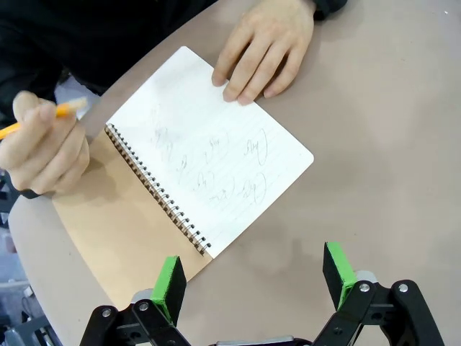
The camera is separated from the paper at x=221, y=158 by 26.3 centimetres.
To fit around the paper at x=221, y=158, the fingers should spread 12.2 centimetres.
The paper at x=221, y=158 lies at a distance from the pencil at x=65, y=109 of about 15.6 centimetres.
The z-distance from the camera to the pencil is 17.8 centimetres.
